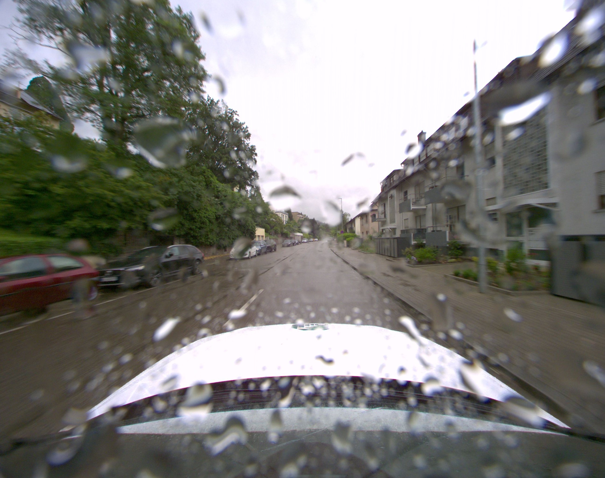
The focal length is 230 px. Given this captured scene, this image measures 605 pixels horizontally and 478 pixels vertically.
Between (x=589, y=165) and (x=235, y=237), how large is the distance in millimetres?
27633

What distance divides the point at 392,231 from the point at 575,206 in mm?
17993

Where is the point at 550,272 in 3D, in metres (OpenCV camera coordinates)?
(5.61, 0.79, 5.22)

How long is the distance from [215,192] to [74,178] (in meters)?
15.7

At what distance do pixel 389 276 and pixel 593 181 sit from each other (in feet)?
23.2

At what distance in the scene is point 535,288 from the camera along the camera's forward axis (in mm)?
5637

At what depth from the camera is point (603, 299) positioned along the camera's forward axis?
427 cm

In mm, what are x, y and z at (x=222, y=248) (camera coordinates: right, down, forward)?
(-9701, 1260, 25928)

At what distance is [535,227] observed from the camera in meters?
8.69

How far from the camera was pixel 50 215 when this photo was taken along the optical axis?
8770 mm

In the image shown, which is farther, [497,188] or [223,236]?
[223,236]

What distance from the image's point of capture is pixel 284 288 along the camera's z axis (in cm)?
712

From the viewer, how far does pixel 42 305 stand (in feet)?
16.7

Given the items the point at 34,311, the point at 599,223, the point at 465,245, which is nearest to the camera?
the point at 34,311

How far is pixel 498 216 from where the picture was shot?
410 inches

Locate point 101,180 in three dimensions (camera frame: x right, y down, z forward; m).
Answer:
(-8.87, -2.46, 9.80)

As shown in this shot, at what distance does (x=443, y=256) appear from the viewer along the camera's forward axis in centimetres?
1376

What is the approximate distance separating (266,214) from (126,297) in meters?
49.7

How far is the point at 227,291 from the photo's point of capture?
23.0ft

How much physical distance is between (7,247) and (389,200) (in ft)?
90.2

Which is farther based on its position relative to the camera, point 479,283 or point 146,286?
point 146,286

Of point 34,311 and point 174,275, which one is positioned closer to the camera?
point 34,311

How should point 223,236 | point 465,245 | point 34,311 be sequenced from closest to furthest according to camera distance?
1. point 34,311
2. point 465,245
3. point 223,236
